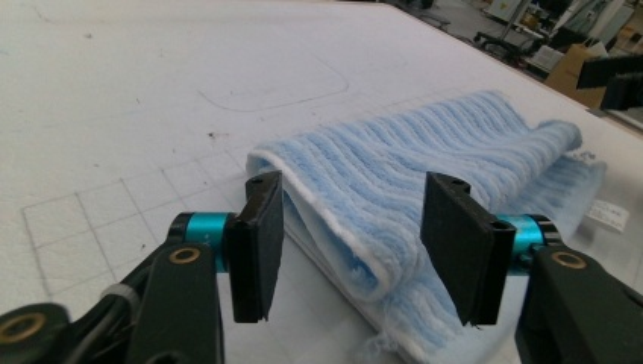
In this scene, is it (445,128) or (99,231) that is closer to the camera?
(99,231)

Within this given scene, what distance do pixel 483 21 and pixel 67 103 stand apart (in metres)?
4.684

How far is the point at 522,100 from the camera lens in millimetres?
422

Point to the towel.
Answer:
[423,166]

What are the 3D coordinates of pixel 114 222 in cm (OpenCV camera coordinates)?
(-9.3, 1.9, 14.7)

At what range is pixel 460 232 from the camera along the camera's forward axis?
8.0cm

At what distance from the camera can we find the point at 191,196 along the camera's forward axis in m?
0.169

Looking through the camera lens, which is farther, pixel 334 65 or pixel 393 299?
pixel 334 65

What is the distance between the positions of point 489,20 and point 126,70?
480.3cm

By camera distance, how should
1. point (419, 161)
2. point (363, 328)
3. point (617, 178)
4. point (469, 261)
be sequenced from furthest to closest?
point (617, 178)
point (419, 161)
point (363, 328)
point (469, 261)

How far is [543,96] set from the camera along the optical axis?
0.456 metres

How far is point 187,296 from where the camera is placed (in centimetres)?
5.6

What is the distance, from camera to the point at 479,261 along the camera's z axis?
0.071m

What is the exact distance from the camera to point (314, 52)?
0.361 metres

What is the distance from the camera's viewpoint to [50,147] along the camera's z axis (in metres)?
0.168

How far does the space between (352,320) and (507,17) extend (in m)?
4.708

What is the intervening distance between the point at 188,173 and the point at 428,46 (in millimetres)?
448

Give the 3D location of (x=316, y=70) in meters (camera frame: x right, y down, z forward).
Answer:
(-0.004, -0.109, 0.325)
